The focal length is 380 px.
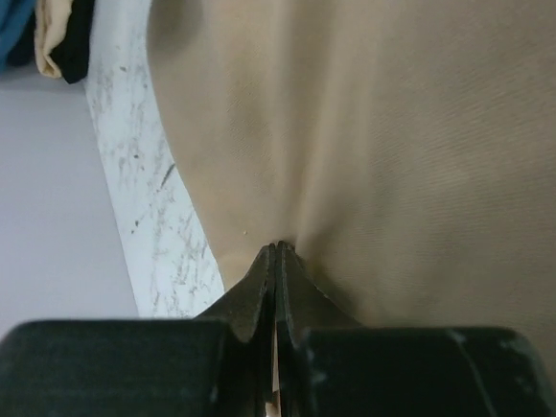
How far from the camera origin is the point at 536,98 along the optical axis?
8.1 centimetres

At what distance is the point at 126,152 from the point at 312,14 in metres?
0.31

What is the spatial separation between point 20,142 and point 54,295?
0.18 meters

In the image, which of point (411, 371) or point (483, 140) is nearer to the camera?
point (411, 371)

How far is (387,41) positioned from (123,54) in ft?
1.02

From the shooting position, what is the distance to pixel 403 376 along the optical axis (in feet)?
0.10

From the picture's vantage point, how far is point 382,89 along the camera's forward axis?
106mm

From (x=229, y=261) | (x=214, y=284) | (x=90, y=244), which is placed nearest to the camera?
(x=229, y=261)

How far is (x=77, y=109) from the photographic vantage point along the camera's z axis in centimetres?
48.9

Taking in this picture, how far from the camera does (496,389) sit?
0.100 feet

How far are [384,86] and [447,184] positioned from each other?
0.03m

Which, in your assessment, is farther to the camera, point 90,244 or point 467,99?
point 90,244

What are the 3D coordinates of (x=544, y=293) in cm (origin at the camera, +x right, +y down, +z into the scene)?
(6.1, 2.0, 8.5)

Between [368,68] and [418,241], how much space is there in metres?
0.05

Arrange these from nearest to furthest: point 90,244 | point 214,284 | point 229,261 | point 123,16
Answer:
point 229,261 < point 214,284 < point 123,16 < point 90,244

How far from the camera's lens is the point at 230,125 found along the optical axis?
0.511ft

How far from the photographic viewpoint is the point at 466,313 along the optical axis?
9.9 centimetres

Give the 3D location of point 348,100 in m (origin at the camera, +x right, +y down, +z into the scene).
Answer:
(0.022, -0.034, 0.118)

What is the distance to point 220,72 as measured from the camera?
15.6 centimetres

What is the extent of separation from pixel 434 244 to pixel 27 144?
1.594 ft

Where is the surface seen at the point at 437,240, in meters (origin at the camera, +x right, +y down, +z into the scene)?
(0.043, 0.008, 0.100)

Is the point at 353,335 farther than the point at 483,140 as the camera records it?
No

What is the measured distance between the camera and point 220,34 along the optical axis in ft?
0.51
